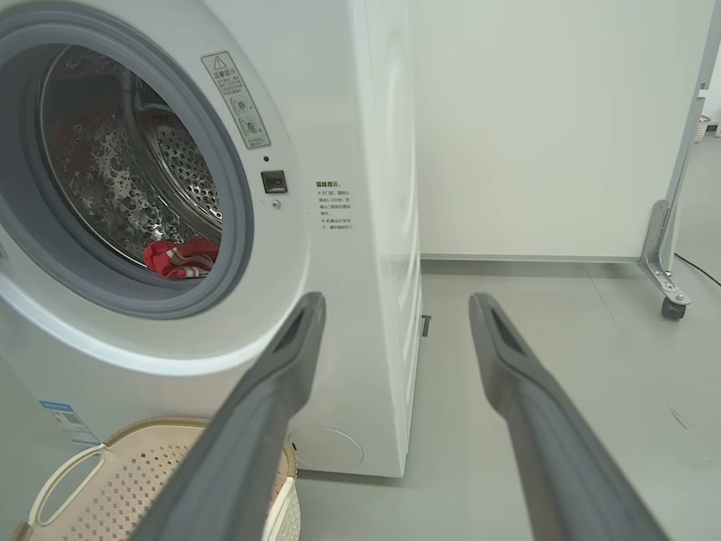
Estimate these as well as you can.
camera depth of the surface at (246, 505)	0.060 m
deeper of the surface at (487, 88) and the surface at (134, 500)	the surface at (487, 88)
the surface at (487, 88) → the surface at (246, 505) length	0.913 m
farther from camera (the surface at (56, 166) vs the surface at (275, 221))	the surface at (56, 166)
camera-to-surface at (376, 304) distance	0.383 m
the surface at (280, 405) depth from viewpoint	0.081 m
the surface at (376, 304) / the surface at (280, 405) distance	0.305 m
spatial distance the surface at (275, 221) to the surface at (56, 166)	0.348 m
